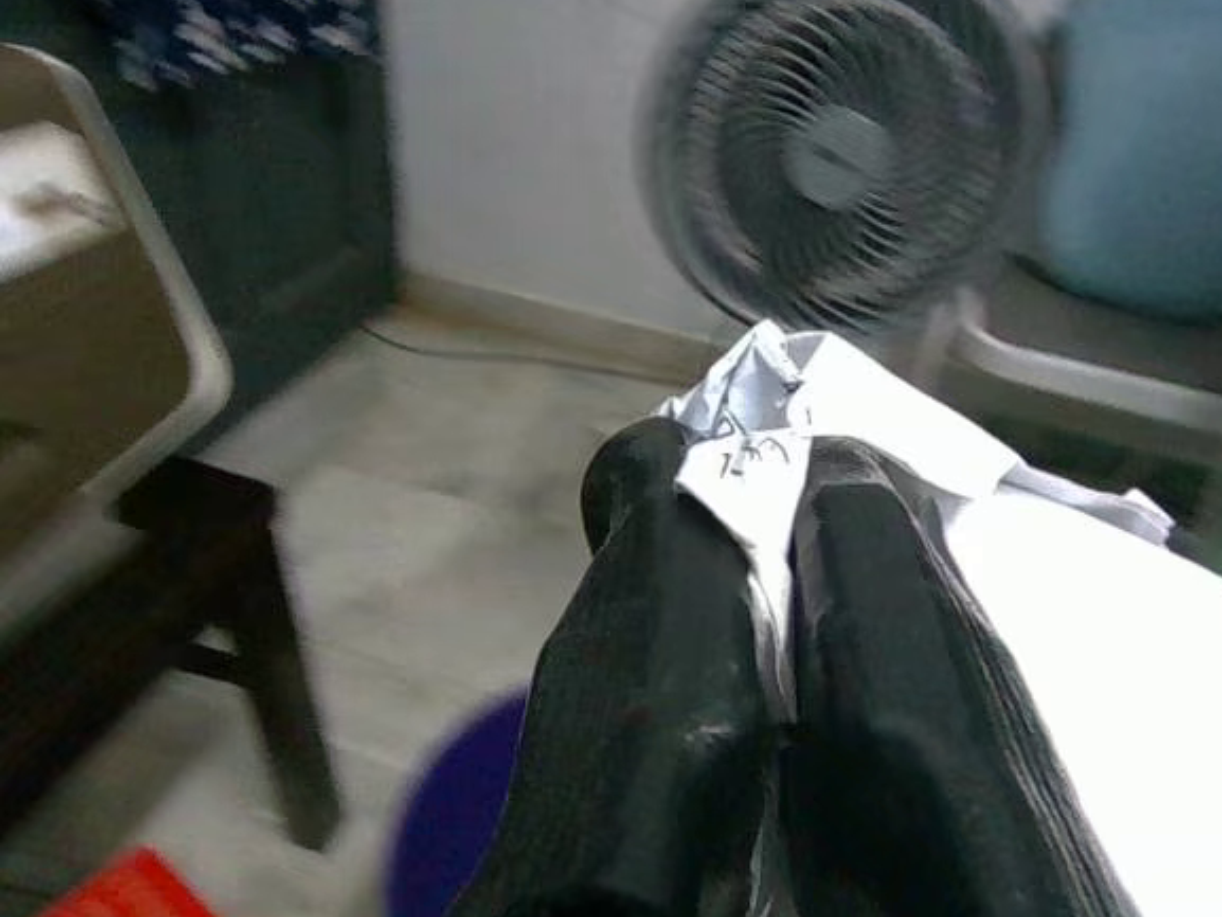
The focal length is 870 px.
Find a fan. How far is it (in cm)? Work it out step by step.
Pixel: (843, 119)
Opposite edges: (662, 59), (1011, 207)
Size in pixels = √((1011 − 662)² + (207 − 59)²) = 379 px
Actual size ≈ 24.1 cm
Depth = focal length × actual size / size in pixels = 870 × 24.1 / 379 = 55.3 cm
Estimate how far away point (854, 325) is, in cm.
59.3
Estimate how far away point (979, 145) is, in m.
0.546
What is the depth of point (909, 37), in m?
0.529
